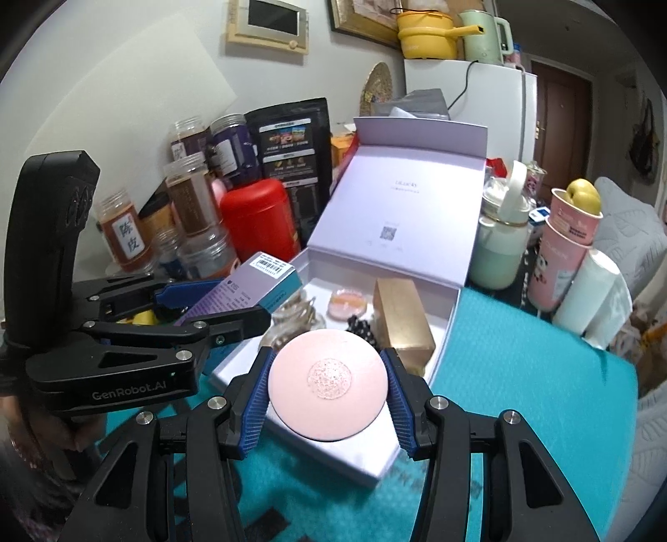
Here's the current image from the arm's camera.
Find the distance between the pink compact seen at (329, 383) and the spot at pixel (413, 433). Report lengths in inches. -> About 1.6 inches.
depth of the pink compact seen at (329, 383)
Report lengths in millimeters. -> About 97 millimeters.
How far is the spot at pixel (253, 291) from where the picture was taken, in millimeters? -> About 160 millimeters.
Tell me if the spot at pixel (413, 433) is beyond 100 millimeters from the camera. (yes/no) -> No.
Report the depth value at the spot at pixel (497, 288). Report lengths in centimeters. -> About 33.3 centimeters.
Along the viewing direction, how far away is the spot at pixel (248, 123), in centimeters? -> About 35.2 centimeters.
